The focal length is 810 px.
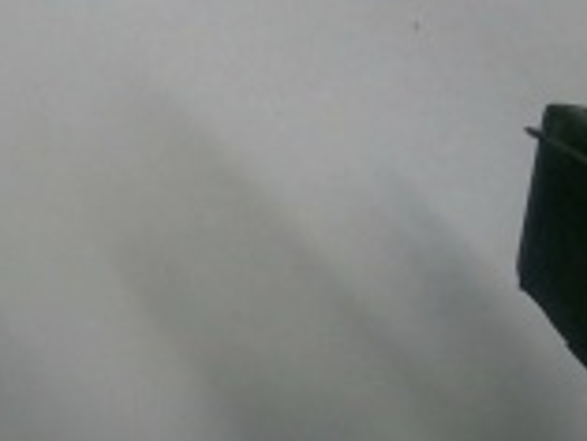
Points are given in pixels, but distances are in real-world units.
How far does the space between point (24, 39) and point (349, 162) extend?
0.205ft

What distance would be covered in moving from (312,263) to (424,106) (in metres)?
0.032

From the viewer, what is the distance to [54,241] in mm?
126

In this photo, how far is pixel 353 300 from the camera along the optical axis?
0.391 feet

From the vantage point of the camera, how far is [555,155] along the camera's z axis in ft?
0.313

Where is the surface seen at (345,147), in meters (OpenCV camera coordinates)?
(0.008, -0.011, 0.129)

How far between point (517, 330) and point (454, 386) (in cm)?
1.3

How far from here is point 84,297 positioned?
0.122 m

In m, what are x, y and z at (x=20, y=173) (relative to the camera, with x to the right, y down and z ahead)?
(-0.046, -0.008, 0.131)

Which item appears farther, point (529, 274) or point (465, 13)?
point (465, 13)

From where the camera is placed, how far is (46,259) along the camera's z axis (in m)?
0.125

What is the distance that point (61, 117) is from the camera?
0.438 feet

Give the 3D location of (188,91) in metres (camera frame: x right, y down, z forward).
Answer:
(-0.018, -0.021, 0.133)

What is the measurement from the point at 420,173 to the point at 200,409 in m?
0.048

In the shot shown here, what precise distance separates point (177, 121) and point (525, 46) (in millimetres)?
57

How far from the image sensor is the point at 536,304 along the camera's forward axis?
0.121 metres

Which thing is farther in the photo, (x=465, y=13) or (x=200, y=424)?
(x=465, y=13)

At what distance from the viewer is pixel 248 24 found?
0.450ft

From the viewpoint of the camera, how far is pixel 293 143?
0.423 ft
